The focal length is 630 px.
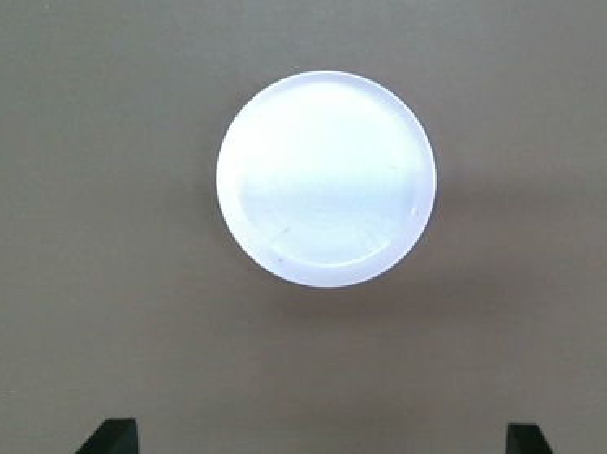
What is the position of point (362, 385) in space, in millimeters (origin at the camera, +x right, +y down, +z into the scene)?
(56, 146, 583)

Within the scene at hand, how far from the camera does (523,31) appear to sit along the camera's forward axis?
19.91 inches

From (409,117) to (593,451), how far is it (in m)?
0.366

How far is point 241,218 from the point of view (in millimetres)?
549

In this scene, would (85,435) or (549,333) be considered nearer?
(549,333)

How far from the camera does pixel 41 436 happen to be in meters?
0.619

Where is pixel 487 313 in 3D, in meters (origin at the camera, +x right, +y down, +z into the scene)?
(0.168, 0.079, 0.559)

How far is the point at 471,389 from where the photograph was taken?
0.576 meters

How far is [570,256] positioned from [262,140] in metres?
0.291

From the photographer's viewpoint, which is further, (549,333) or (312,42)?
(549,333)

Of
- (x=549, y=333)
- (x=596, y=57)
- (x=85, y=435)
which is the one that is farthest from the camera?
(x=85, y=435)

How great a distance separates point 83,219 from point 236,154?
150 mm

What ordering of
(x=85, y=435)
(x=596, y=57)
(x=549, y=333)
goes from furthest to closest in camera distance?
(x=85, y=435), (x=549, y=333), (x=596, y=57)

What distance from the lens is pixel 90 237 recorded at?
57.4 centimetres

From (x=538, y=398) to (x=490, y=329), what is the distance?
0.272ft

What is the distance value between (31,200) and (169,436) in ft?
0.820

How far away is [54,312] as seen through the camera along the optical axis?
59.2 cm

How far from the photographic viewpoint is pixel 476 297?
557 mm

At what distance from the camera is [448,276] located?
0.556 m

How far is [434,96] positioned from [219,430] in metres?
0.365

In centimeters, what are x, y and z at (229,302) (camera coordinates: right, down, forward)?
(-6.5, 6.8, 57.7)

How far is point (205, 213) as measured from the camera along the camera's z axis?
0.561 metres
